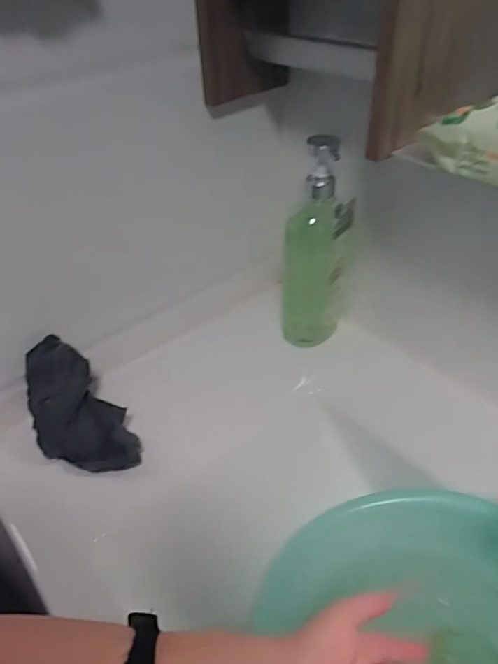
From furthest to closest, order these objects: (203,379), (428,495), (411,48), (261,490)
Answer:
(203,379) → (261,490) → (428,495) → (411,48)

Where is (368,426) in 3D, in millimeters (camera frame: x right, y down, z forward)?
(145, 115, 628)

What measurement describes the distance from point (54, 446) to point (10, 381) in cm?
9.5

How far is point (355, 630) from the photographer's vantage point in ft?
1.241

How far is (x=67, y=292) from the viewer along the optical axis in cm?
59.2

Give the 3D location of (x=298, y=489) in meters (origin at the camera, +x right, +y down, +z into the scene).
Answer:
(0.057, 0.182, 0.594)

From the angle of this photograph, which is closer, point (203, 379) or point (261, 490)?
point (261, 490)

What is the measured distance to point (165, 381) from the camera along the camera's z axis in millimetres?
672

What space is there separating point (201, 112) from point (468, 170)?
0.358m

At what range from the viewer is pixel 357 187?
0.638 meters

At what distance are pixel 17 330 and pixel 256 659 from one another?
420 millimetres

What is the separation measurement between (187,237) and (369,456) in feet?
1.186

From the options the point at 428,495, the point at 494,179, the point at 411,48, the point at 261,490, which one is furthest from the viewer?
the point at 261,490

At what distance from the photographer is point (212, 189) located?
681mm

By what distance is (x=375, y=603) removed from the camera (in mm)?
404

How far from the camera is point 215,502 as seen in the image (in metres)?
0.583

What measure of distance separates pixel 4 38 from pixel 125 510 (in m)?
0.467

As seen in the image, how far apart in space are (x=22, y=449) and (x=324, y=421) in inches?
14.42

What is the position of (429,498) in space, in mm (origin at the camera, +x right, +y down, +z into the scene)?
(189, 173, 537)

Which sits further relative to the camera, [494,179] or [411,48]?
[411,48]

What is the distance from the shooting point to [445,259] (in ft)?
2.034

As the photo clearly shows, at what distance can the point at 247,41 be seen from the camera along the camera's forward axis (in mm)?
594
